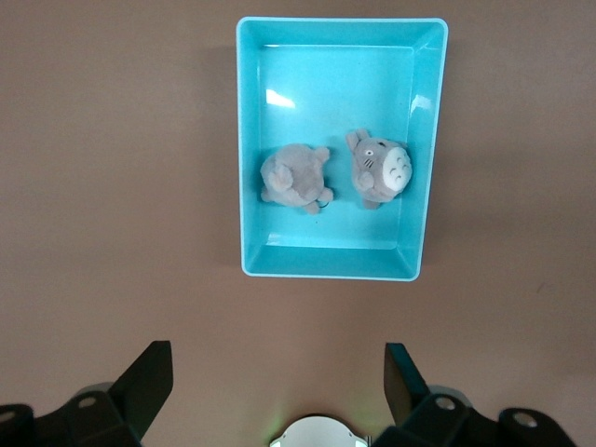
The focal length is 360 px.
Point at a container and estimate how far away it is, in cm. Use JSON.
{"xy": [252, 140], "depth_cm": 50.7}
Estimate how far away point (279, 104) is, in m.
0.533
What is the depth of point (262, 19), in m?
0.414
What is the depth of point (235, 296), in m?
0.619
